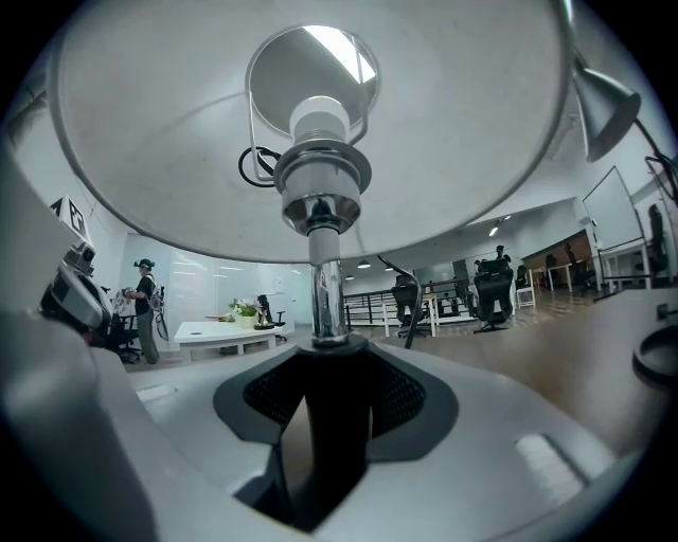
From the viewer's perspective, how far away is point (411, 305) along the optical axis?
252.0 centimetres
